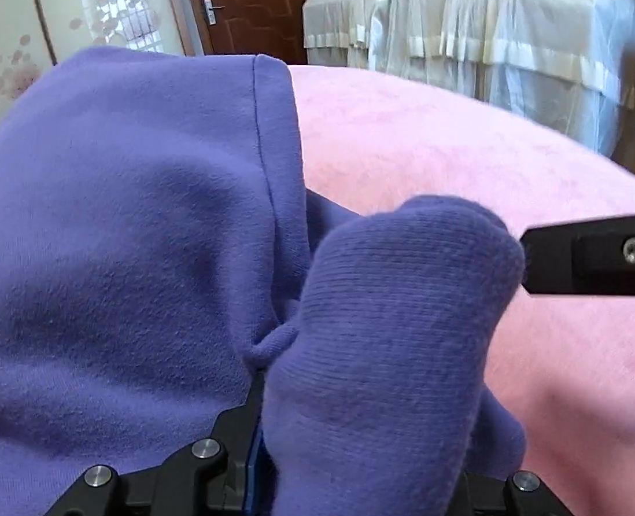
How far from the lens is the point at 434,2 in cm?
85.7

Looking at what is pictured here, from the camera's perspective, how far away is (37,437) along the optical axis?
78 millimetres

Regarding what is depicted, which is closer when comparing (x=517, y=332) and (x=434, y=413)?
(x=434, y=413)

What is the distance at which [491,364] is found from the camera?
0.14 meters

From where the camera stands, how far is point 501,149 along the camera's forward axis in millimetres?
307

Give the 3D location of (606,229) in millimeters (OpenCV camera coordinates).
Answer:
(75, -10, 70)

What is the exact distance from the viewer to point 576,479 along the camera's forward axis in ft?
0.30

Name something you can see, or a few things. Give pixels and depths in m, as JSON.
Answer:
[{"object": "pink plush bed cover", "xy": [600, 396], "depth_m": 0.118}, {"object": "ribbed knit cuff", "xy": [398, 321], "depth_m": 0.054}]

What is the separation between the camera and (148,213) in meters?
0.12

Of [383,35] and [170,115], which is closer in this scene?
[170,115]

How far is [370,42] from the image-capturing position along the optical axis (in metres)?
1.13

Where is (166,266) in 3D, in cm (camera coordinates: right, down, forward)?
(-5.2, 0.2, 11.4)

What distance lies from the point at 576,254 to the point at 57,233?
0.16m

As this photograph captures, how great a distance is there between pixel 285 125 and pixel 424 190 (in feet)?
0.45

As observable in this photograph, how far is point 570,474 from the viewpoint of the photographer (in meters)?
0.10

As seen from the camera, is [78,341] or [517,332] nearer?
[78,341]

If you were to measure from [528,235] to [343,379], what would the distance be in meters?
0.08

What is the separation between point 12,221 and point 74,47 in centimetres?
199.3
